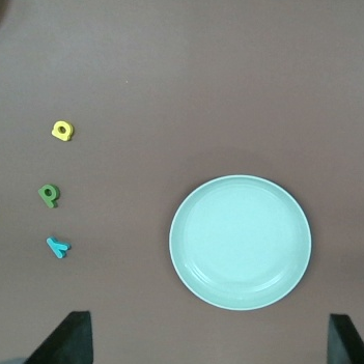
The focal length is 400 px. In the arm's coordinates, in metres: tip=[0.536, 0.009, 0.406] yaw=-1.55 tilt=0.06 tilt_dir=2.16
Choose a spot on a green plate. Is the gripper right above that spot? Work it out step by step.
Green plate: pixel (240, 243)
Spot straight below the gripper: (243, 178)
Error right in the picture ≈ -0.007 m
Error up in the picture ≈ -0.098 m
Picture right, in the arm's axes = (cos(yaw), sin(yaw)) = (cos(-1.55), sin(-1.55)) = (0.021, -1.000)
Picture up, in the arm's axes = (-sin(yaw), cos(yaw)) = (1.000, 0.021)
Move = error right * picture right + error up * picture up = -0.007 * (0.021, -1.000) + (-0.098) * (1.000, 0.021) = (-0.098, 0.005) m
Goal = tip + move = (0.536, 0.009) + (-0.098, 0.005) = (0.438, 0.014) m
Distance to move = sqrt((-0.098)^2 + 0.005^2) = 0.098 m
Lined up (within 0.02 m)? 0.098 >= 0.02, so no
